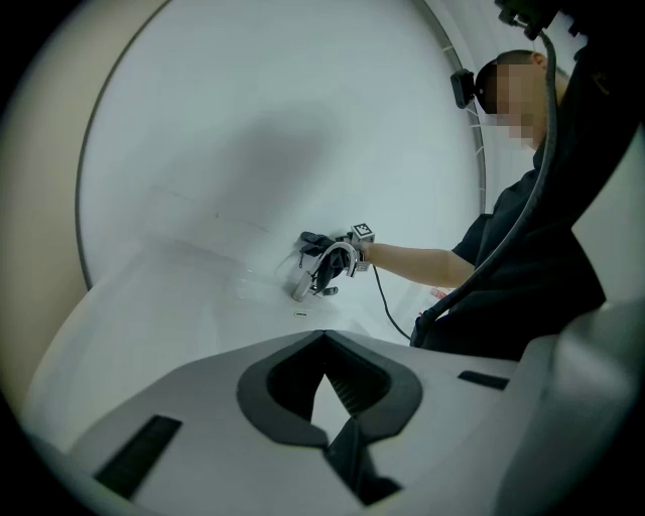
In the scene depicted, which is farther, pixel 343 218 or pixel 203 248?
pixel 343 218

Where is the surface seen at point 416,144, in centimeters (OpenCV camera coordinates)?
(46.8, -55.4, 59.3)

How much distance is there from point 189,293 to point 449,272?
2.200 ft

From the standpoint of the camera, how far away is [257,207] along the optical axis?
408mm

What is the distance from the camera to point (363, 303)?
85.0 centimetres

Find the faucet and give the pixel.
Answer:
[303,284]

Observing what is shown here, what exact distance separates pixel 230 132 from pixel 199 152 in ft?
0.31

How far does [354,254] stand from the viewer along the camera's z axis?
47.9cm

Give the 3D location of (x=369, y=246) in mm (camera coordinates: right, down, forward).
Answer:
(152, -28, 489)

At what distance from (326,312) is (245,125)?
69.2cm

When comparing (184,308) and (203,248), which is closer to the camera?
(184,308)

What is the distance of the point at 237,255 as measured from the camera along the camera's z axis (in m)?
0.43

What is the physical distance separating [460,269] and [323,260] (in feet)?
1.34

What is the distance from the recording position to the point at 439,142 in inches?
26.90

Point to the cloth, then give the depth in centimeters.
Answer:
[316,246], 51.5 centimeters

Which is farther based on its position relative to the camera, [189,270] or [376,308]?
[376,308]

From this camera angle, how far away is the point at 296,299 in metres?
0.53

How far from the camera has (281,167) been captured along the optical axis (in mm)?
394

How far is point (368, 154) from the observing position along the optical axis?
1.638 ft
